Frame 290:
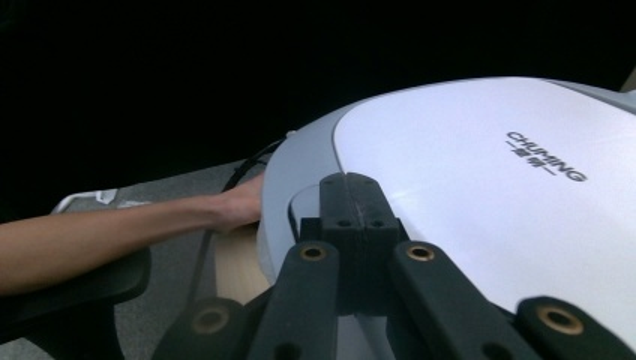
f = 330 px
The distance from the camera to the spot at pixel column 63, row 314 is 356 millimeters.
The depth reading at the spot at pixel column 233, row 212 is 418 millimeters.
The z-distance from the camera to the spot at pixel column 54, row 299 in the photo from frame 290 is 362 millimeters.
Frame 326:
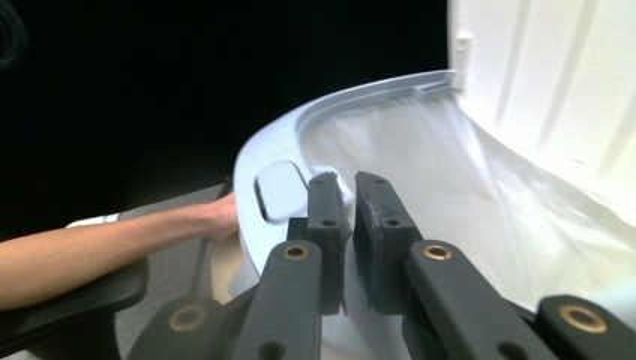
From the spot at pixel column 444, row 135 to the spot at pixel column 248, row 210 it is 169 millimeters.
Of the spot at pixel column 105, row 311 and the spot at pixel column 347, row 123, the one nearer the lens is the spot at pixel column 347, row 123.
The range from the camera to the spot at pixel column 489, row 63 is 204 millimeters.
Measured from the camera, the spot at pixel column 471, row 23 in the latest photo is 204 millimeters away.
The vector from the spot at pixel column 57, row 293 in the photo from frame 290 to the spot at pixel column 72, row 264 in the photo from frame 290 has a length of 38 millimeters.
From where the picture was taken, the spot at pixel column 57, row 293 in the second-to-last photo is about 366 millimeters away.
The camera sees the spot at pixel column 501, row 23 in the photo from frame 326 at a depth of 186 millimeters.
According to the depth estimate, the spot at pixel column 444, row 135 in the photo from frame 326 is 246 millimeters from the camera.
